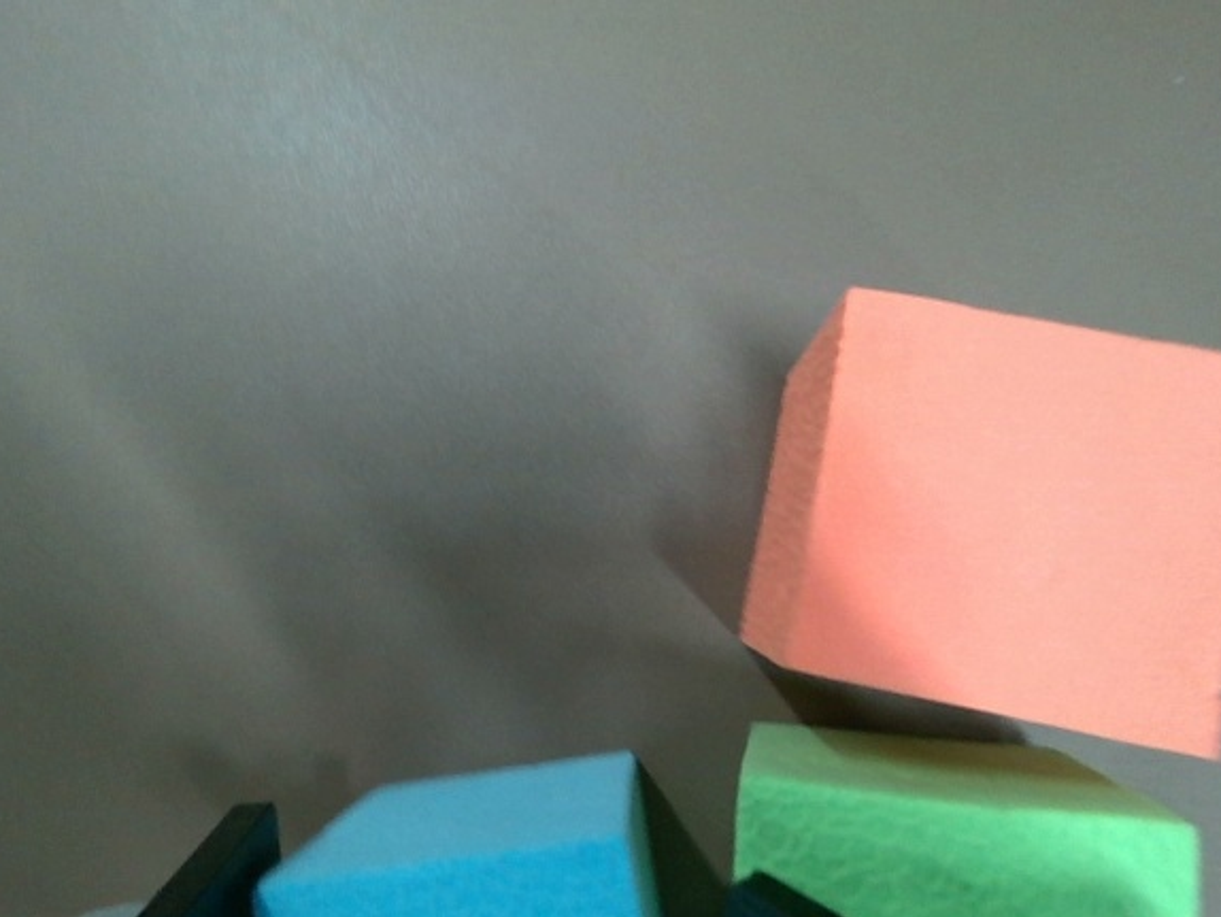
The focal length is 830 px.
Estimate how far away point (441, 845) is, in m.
0.128
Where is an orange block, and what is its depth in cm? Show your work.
Location: (1005, 522)
Endpoints: (978, 706), (1048, 325)
Apparent size = sqrt((1048 - 978)^2 + (706 - 325)^2) = 387 px
Actual size: about 5.7 cm
Depth = focal length * actual size / apparent size = 830 * 5.7 / 387 = 12.2 cm
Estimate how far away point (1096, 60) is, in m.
0.182
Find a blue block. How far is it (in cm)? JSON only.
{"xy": [483, 894], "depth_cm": 11.8}
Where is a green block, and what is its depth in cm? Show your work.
Location: (962, 849)
Endpoints: (739, 800), (1198, 904)
Apparent size = sqrt((1198 - 739)^2 + (904 - 800)^2) = 471 px
Actual size: about 6.7 cm
Depth = focal length * actual size / apparent size = 830 * 6.7 / 471 = 11.8 cm
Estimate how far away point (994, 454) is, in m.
0.119
